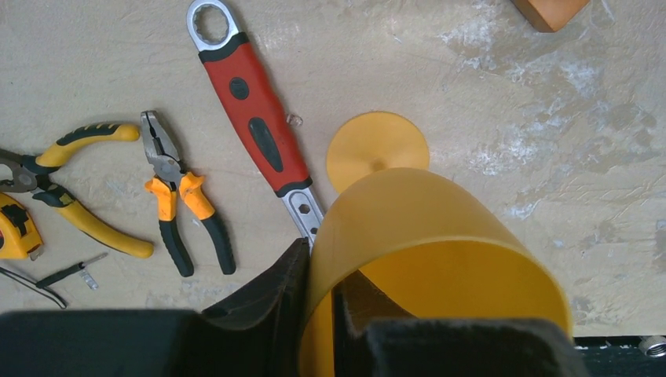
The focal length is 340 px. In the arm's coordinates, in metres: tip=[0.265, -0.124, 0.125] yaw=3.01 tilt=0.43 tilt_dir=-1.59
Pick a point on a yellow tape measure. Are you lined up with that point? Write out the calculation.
Yellow tape measure: pixel (21, 243)
Going straight down, the gripper lands at: (333, 164)
Offset right in the picture ~ -0.255 m
Offset up in the picture ~ -0.071 m
Picture right, in the arm's axes = (cos(yaw), sin(yaw)) = (cos(3.01), sin(3.01)) = (-0.991, 0.131)
Picture up, in the arm's axes = (-sin(yaw), cos(yaw)) = (-0.131, -0.991)
Move = offset right * picture right + offset up * picture up = -0.255 * (-0.991, 0.131) + (-0.071) * (-0.131, -0.991) = (0.262, 0.037) m
Target = tip + move = (0.265, -0.124) + (0.262, 0.037) = (0.527, -0.087) m
Distance to move = sqrt(0.262**2 + 0.037**2) = 0.265 m
Lined up (within 0.02 m)? 0.265 >= 0.02, so no
